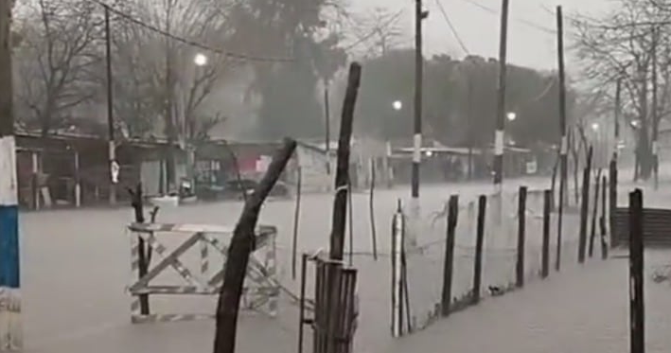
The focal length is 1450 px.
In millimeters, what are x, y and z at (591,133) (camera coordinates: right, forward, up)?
(13238, 76338, 2178)

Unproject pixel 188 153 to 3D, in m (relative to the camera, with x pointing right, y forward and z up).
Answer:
(-7.02, 69.25, 1.09)

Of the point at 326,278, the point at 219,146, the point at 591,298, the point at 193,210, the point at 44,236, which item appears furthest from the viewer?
the point at 219,146

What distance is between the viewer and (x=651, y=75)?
47.6 meters

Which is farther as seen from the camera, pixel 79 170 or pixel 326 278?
pixel 79 170

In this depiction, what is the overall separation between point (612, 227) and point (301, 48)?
47755mm

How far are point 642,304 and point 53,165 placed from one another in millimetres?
53035

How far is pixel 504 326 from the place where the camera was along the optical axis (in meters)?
16.1

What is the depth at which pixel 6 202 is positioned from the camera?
510 inches

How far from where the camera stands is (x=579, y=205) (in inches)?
1124

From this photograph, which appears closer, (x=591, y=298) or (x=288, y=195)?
(x=591, y=298)

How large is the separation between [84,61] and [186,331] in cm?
5293

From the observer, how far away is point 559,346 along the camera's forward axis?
46.2 ft

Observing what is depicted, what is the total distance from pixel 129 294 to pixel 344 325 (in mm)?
7027

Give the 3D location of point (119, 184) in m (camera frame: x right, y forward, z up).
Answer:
(-9.13, 61.02, -0.31)

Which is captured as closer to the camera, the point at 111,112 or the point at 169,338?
the point at 169,338

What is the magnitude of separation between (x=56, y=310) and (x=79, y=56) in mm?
49264

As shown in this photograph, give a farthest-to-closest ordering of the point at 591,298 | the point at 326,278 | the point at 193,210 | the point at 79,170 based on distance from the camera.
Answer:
1. the point at 79,170
2. the point at 193,210
3. the point at 591,298
4. the point at 326,278

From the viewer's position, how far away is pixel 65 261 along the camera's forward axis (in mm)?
26082

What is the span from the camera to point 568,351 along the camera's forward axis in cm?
1371

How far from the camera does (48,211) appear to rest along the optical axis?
53.1 m

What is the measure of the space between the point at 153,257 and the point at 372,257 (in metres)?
9.48

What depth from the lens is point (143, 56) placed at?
7113 centimetres
